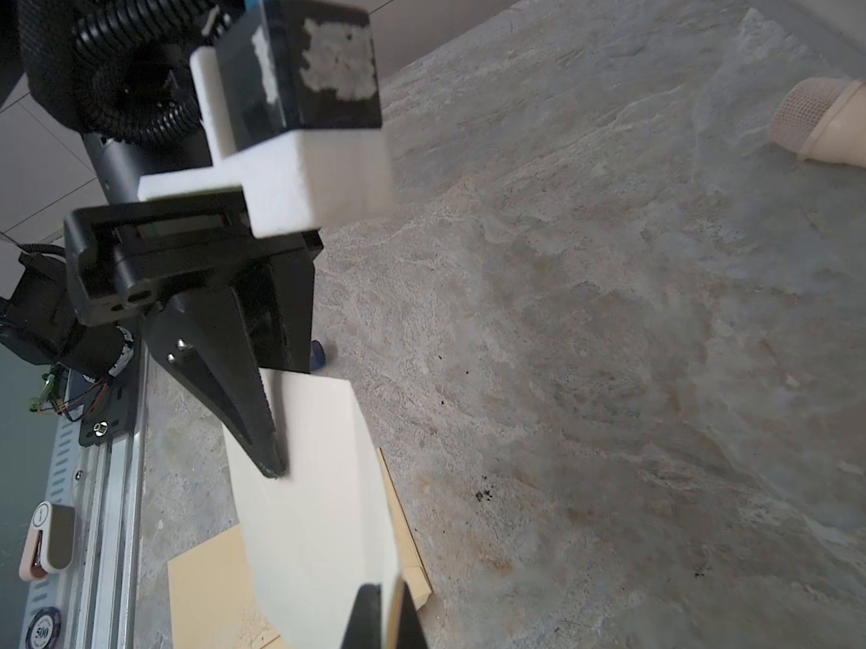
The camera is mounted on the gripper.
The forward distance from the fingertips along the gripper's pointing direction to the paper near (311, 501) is 71 mm.
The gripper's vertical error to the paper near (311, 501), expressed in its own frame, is 38 mm down.
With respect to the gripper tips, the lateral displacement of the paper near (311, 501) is 23 mm left.
